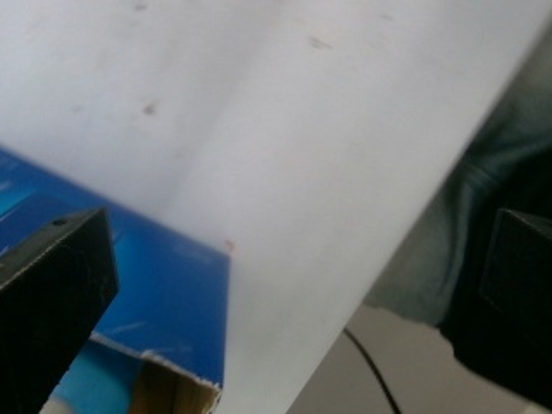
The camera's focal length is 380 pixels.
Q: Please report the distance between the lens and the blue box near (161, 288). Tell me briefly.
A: It's roughly 9.4 inches from the lens.
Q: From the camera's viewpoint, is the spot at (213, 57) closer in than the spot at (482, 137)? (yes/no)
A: Yes
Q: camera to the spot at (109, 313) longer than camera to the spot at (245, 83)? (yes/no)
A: No
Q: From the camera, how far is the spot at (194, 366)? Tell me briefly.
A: Roughly 7.6 inches from the viewpoint.
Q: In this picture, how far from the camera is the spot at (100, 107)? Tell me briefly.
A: I'd estimate 11.7 inches.
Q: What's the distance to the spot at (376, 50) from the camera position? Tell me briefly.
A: Depth: 12.1 inches.
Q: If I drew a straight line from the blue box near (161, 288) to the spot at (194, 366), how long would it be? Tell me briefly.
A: Around 2.5 inches.
